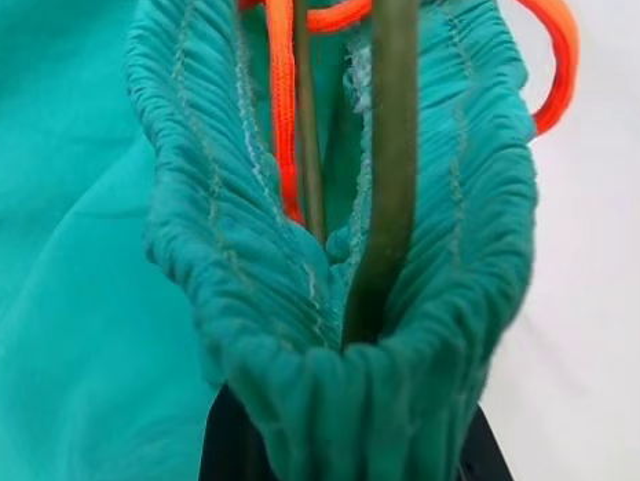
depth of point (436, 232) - 7.1 cm.
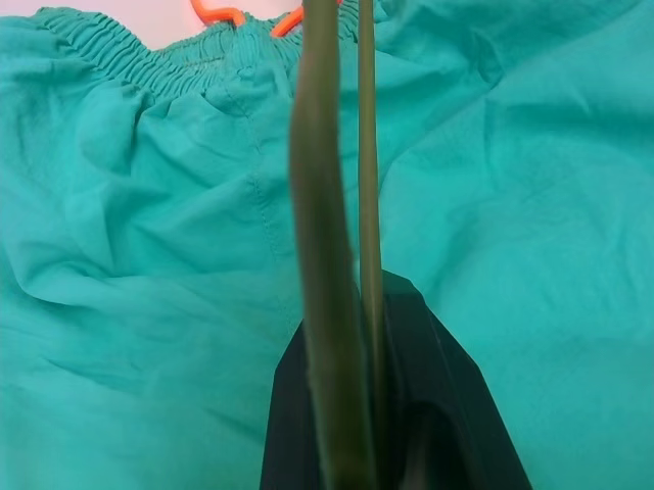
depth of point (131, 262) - 15.5 cm.
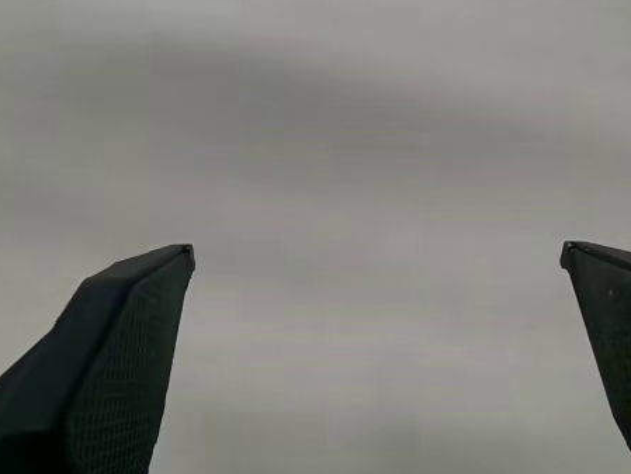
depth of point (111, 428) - 6.8 cm.
